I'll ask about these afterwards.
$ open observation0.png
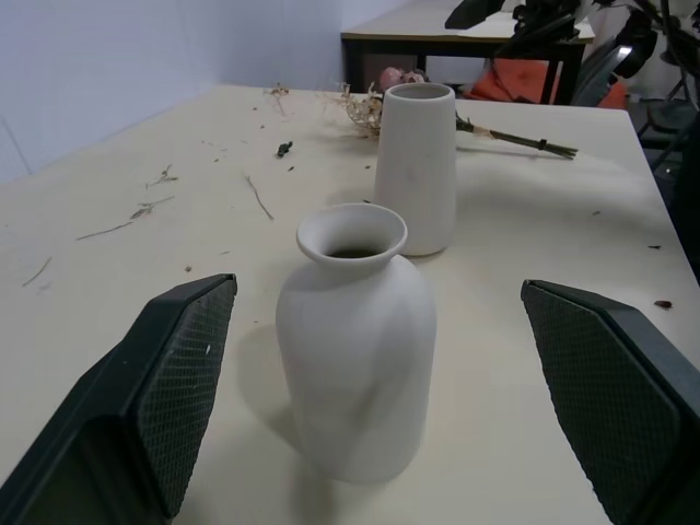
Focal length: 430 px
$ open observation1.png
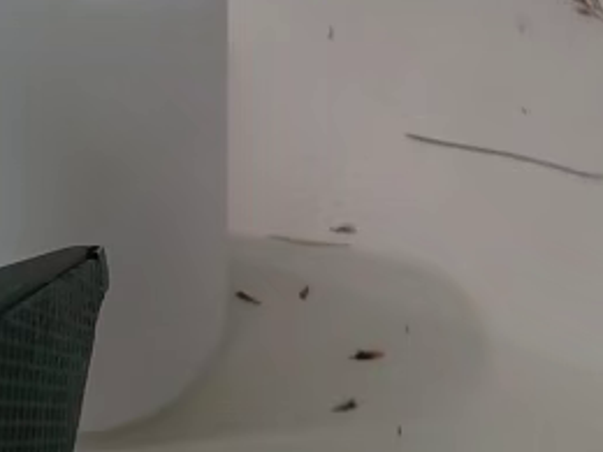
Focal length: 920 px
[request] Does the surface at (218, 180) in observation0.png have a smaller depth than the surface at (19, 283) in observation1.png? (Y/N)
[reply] N
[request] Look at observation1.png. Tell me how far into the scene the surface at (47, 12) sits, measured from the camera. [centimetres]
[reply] 15.5
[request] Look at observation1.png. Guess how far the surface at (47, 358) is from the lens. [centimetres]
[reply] 8.8
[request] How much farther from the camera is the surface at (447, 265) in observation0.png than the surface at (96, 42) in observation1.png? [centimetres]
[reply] 20.2
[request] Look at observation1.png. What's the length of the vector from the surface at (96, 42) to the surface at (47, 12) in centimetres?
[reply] 1.0
